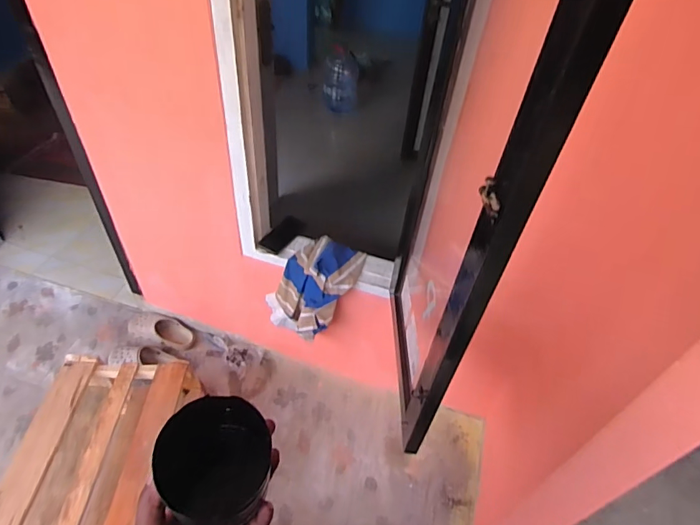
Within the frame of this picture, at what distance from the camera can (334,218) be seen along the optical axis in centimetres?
200.0

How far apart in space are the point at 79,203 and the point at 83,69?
1226mm

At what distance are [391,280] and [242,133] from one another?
56.2cm

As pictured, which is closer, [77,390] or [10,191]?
[77,390]

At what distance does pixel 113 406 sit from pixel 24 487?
240 mm

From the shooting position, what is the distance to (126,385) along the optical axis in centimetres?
126.6

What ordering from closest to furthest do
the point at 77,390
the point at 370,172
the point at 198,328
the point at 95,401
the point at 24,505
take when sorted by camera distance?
the point at 24,505
the point at 77,390
the point at 95,401
the point at 198,328
the point at 370,172

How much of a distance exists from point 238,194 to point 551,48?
93.7 centimetres

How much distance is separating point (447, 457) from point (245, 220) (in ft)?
3.35

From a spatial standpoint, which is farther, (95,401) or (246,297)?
(246,297)

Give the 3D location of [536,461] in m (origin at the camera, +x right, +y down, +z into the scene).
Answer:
(0.464, 0.492, 1.132)

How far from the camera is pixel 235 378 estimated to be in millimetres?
1660

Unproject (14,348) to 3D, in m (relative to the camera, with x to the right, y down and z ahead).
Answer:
(-1.269, 0.321, 1.706)

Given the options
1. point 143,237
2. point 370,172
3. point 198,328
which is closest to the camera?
point 143,237

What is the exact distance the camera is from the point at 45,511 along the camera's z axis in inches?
46.94

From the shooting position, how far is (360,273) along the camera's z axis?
4.282 ft

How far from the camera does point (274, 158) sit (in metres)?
2.10

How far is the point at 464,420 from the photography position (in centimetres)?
161.2

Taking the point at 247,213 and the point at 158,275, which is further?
the point at 158,275

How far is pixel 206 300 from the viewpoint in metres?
1.72

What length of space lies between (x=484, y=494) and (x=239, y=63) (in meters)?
1.39

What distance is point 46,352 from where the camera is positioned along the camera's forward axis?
5.589 ft

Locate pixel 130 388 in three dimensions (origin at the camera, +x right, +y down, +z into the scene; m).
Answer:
(-0.615, 0.350, 1.271)
